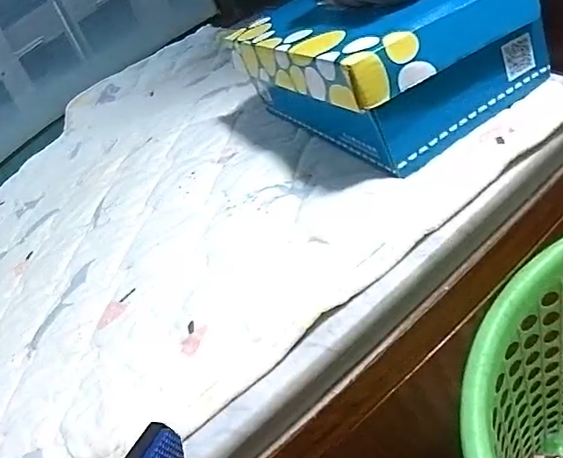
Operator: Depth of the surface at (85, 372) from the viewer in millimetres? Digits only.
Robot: 333
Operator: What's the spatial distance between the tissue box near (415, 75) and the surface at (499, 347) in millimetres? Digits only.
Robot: 163
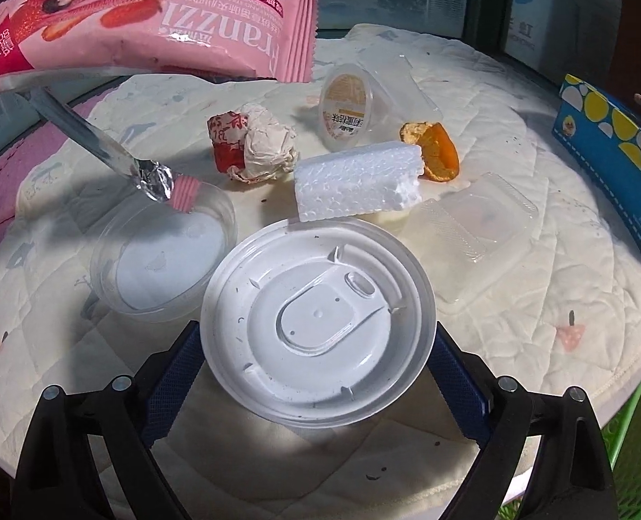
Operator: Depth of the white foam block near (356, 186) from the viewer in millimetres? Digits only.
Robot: 121
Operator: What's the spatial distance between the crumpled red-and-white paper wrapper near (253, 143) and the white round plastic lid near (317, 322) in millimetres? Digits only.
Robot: 99
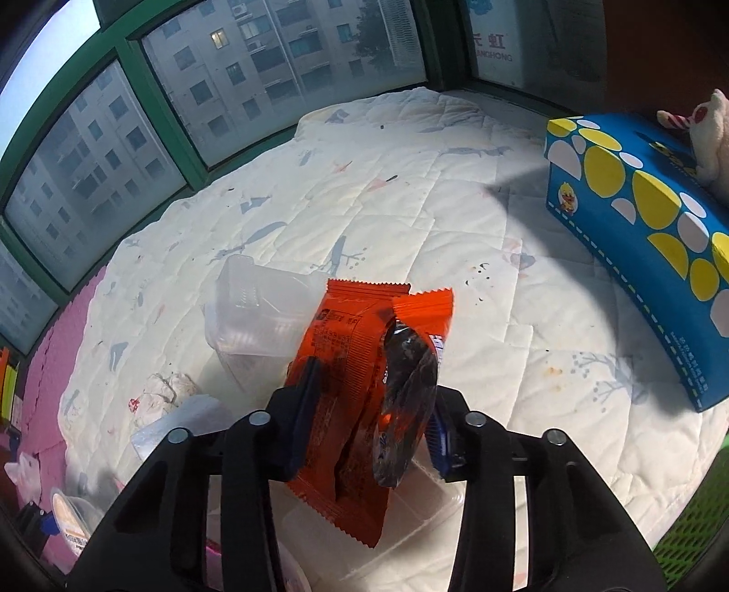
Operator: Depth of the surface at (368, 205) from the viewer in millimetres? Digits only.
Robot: 268
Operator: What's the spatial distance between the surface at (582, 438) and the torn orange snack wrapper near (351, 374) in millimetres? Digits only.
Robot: 130
